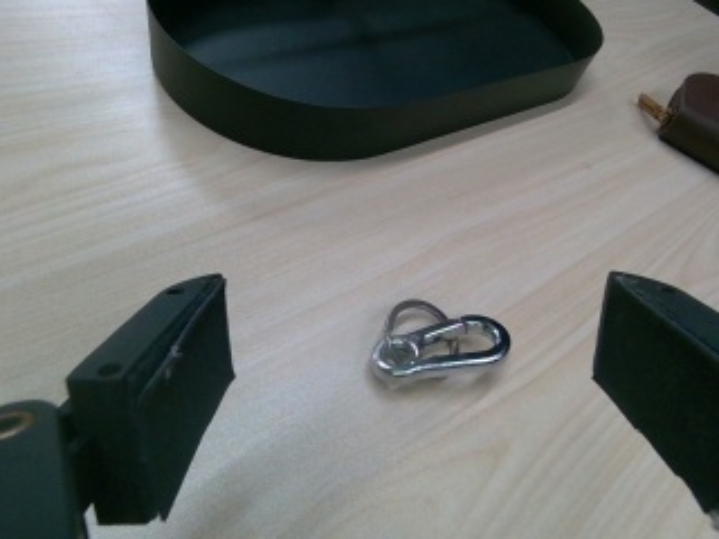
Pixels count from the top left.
How long is the small metal clip located at (403, 362) physically?
A) 72 mm
B) 30 mm
C) 46 mm
C
Distance from the small metal clip located at (403, 362) to the oval tray located at (322, 79)?
A) 470 mm
B) 281 mm
C) 167 mm
D) 100 mm
C
In this picture, how far from the camera is the oval tray located at (322, 79)?
A) 260 mm
B) 483 mm
A
Depth of the small metal clip located at (403, 362) from the viewer?
A) 164 mm
B) 294 mm
C) 92 mm
D) 51 mm
A
